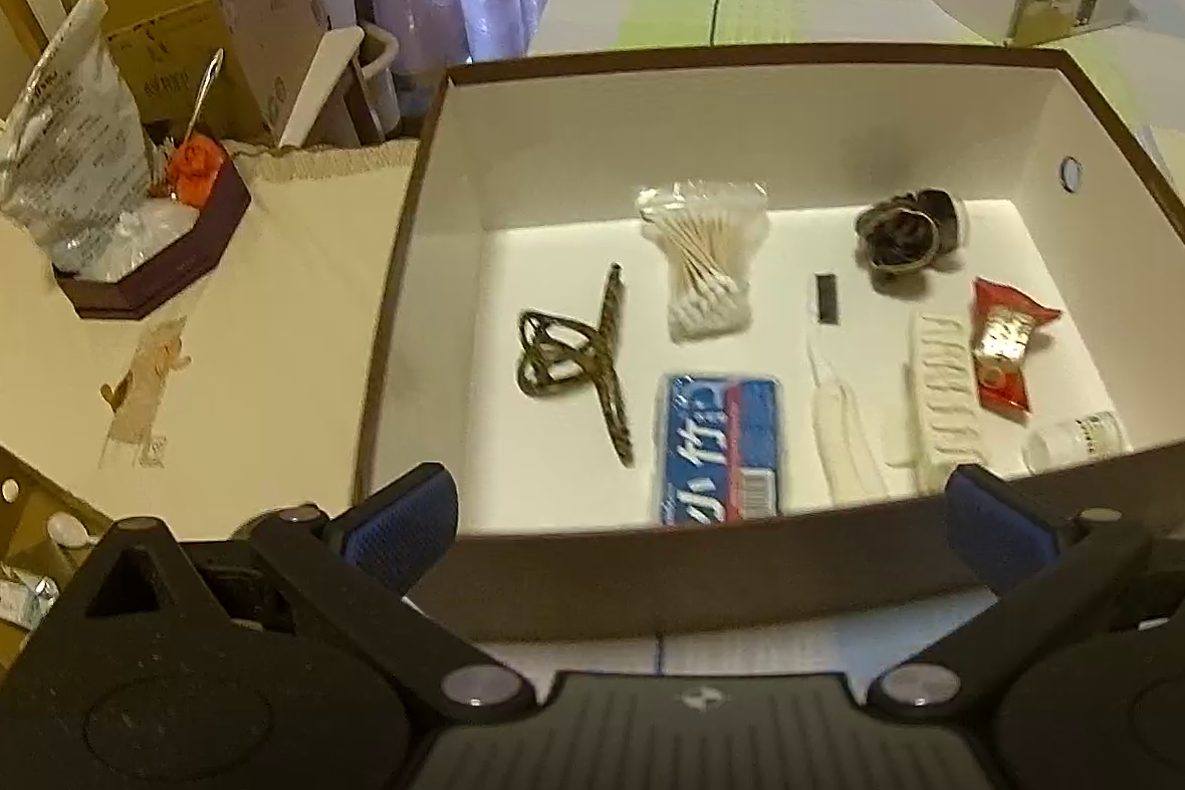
(1) Would shoving the red snack packet at pixel x=1008, y=343 rightward bring it closer to the middle of the picture?
Solution: No.
(2) If the image were cropped to keep only x < width / 2, would the white clip be cut out?
Solution: Yes.
(3) Suppose the white clip gets flicked horizontally so it crosses the whole picture before leaving. Does it go left or right?
Solution: Left.
(4) Mirror this picture across its horizontal midline: is the red snack packet at pixel x=1008, y=343 now left or right of centre?
Solution: Right.
